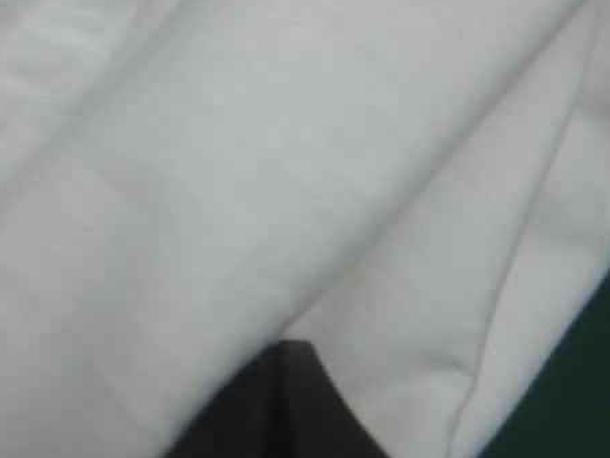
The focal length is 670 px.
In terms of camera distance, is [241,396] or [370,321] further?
[370,321]

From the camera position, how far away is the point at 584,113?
0.158m

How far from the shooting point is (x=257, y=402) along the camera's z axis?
94mm

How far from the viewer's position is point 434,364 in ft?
0.459

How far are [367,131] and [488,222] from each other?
1.80 inches

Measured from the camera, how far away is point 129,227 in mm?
105

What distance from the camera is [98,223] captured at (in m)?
0.106

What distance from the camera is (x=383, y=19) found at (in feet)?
0.370

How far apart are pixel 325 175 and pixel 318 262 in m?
0.014

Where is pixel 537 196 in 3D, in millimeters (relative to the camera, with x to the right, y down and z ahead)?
(51, -7, 152)

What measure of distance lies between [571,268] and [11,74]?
0.416 ft

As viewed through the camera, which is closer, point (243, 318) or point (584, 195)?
point (243, 318)

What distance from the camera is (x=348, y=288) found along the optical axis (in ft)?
0.443

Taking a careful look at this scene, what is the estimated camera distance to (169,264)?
0.342ft

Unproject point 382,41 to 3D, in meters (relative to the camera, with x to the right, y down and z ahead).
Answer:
(0.013, -0.031, 0.113)

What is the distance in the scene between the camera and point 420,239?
139mm

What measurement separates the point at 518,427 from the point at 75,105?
130 mm

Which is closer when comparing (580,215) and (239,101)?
(239,101)

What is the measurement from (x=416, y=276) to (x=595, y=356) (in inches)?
2.88

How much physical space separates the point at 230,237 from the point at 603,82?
0.103 metres

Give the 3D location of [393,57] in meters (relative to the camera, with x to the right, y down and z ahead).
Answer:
(0.015, -0.029, 0.113)
